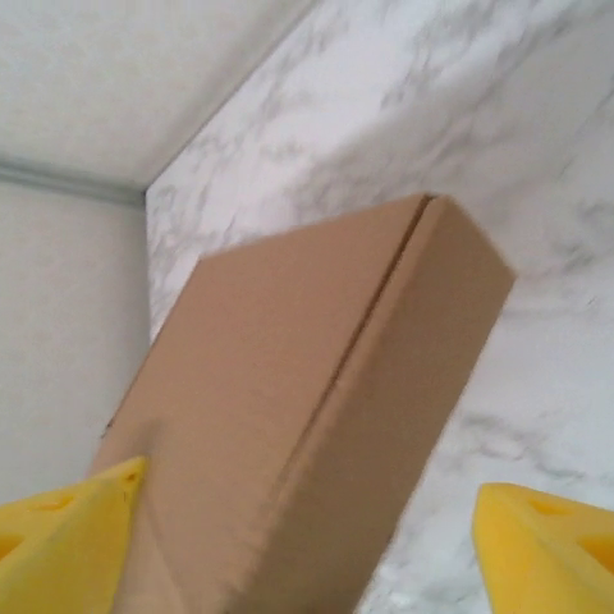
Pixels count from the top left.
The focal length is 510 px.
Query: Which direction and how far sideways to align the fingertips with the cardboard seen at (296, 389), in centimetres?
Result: left by 0.2
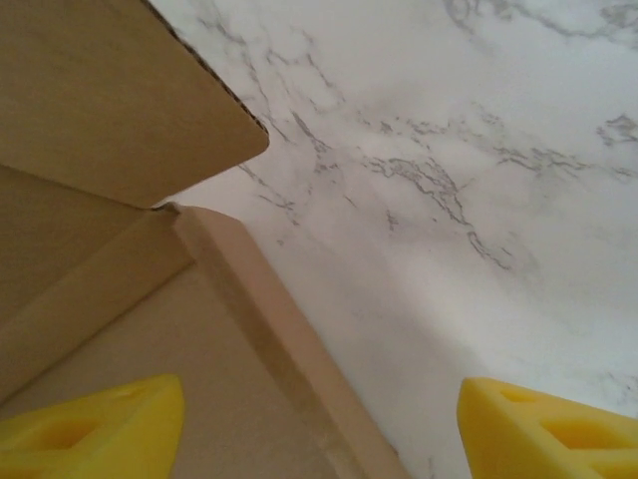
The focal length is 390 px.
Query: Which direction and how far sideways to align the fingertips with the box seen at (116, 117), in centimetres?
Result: left by 3.3
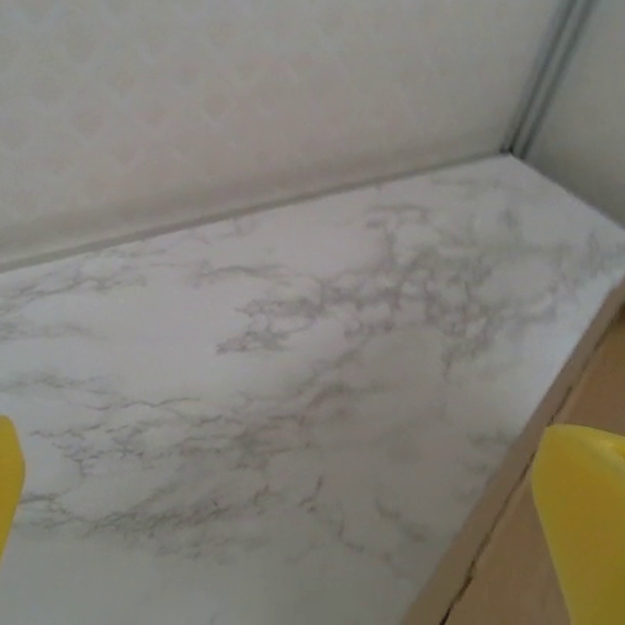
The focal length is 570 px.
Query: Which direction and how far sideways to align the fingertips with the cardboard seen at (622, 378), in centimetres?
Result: right by 18.0
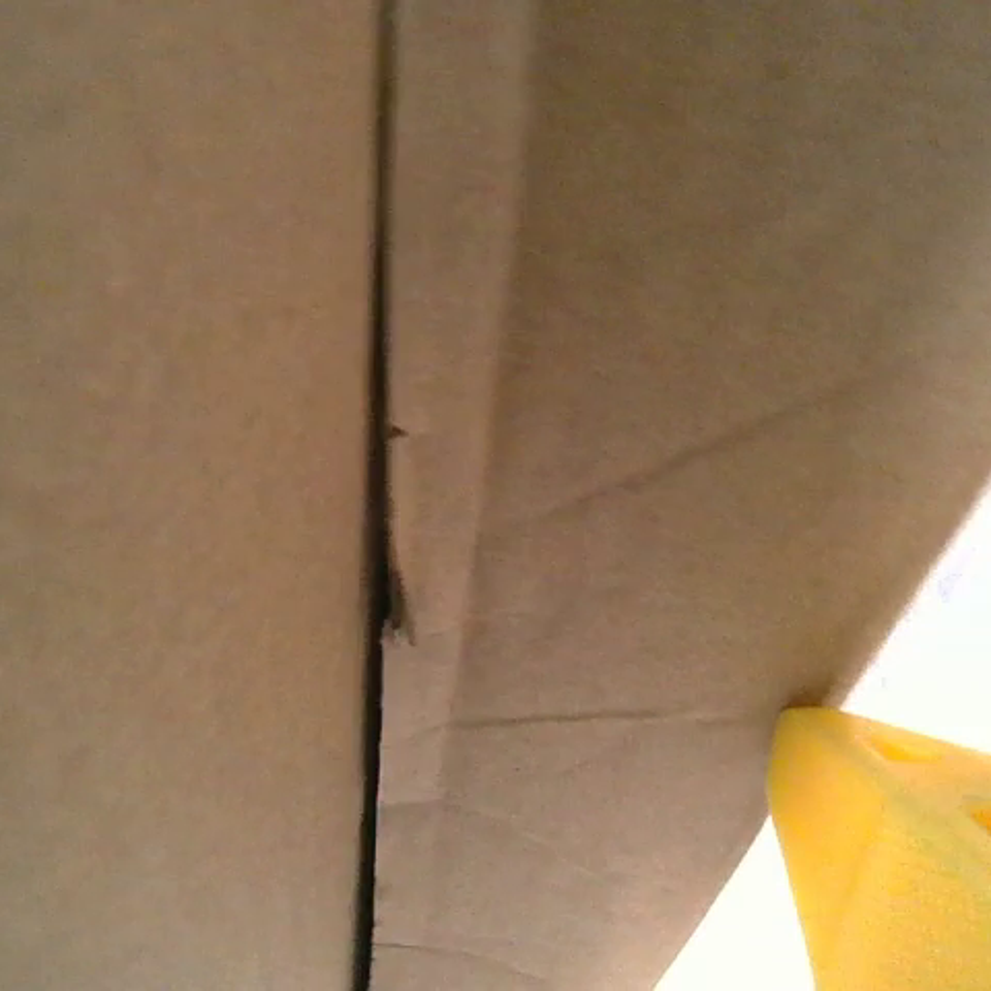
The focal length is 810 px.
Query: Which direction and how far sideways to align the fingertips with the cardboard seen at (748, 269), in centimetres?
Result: right by 2.1
